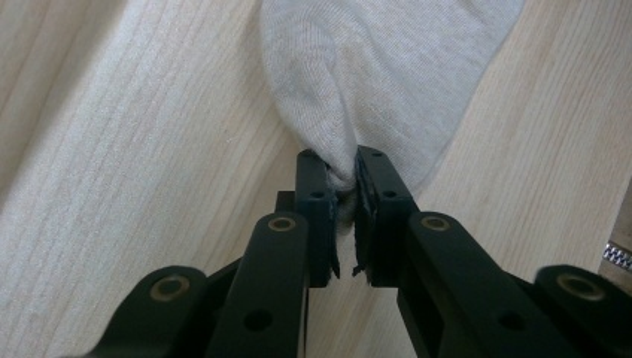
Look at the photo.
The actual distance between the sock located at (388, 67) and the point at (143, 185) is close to 8.6 cm.
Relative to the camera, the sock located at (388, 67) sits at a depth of 10.1 cm.
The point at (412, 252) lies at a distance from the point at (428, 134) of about 5.9 cm.
